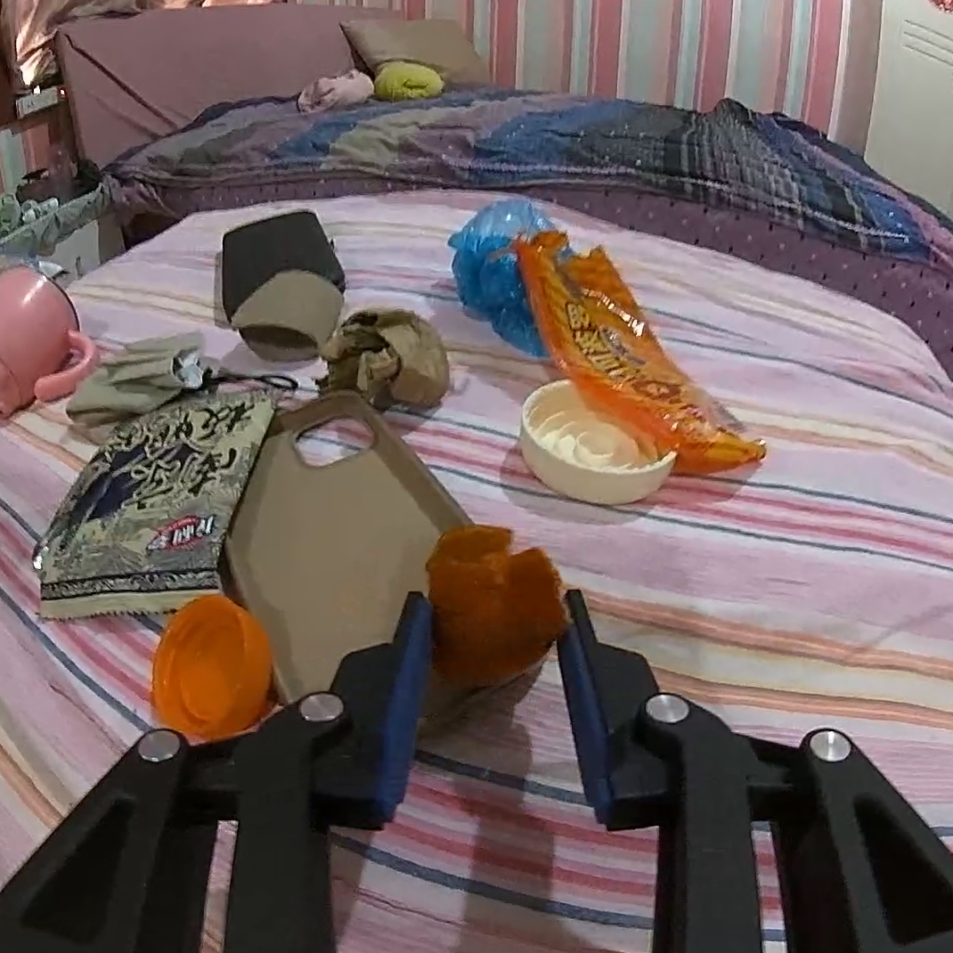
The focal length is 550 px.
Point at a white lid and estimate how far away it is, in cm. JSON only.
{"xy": [595, 448], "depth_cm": 20.2}
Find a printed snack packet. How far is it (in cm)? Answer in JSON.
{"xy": [160, 492], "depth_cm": 18.0}
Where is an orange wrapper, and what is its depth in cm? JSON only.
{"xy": [613, 359], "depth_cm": 23.8}
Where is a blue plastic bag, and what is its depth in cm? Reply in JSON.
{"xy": [490, 270], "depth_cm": 26.3}
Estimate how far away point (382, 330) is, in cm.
22.6
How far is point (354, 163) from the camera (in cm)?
87.8
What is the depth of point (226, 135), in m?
1.10
